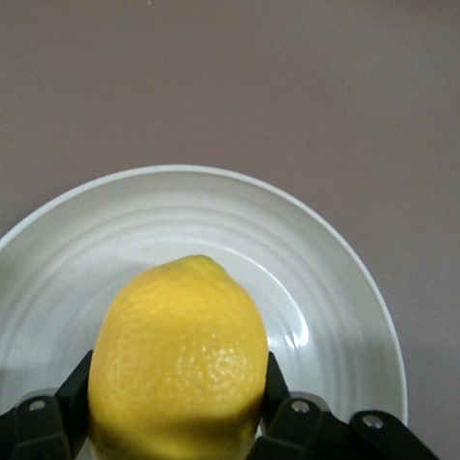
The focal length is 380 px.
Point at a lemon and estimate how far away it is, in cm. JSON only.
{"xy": [180, 360], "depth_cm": 11.1}
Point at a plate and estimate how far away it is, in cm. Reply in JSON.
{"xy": [37, 281], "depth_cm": 15.4}
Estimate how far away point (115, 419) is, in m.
0.112
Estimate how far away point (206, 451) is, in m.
0.110
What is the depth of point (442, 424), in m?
0.204
